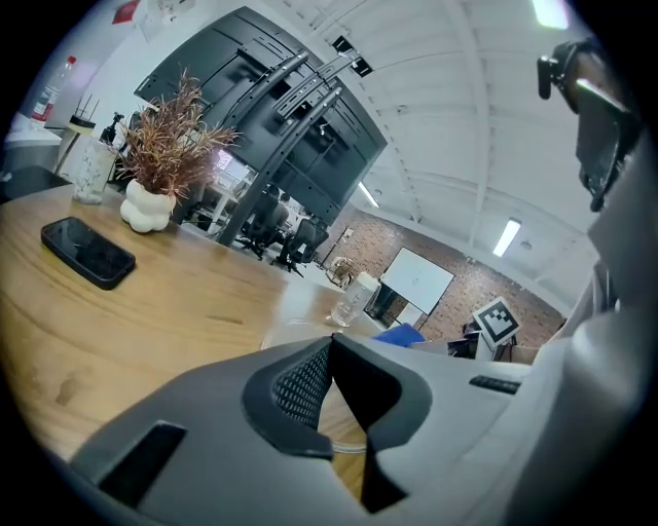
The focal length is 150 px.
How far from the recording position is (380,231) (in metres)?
4.165

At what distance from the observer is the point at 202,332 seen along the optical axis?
0.496ft

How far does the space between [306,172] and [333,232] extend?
4390 millimetres

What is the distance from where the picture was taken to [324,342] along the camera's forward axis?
0.093 meters

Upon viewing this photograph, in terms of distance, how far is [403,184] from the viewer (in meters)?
2.778

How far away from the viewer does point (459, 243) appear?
299.3 cm

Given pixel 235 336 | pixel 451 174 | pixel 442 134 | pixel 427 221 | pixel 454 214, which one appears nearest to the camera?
pixel 235 336

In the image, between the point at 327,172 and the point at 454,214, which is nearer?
the point at 327,172

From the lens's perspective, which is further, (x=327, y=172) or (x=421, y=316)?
(x=421, y=316)

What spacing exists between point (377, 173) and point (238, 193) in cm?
296.3

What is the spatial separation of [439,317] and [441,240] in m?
1.786

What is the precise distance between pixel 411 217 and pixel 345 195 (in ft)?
11.920

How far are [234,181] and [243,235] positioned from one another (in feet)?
2.721

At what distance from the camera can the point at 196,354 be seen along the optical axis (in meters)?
0.123

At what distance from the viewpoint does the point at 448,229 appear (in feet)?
10.415

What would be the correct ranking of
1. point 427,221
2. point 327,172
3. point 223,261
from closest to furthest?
point 223,261 < point 327,172 < point 427,221

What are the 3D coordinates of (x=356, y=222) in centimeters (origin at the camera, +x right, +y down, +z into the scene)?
(79.8, -119.2, 469.7)

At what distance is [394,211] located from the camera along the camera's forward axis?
3.988 meters

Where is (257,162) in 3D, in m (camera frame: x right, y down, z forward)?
(-0.289, -0.390, 0.524)

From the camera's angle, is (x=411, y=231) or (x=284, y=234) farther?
(x=411, y=231)

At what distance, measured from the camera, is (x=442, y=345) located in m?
0.192

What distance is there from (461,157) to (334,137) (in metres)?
2.193

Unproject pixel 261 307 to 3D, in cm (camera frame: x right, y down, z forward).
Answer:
(-13.4, 9.2, 28.2)
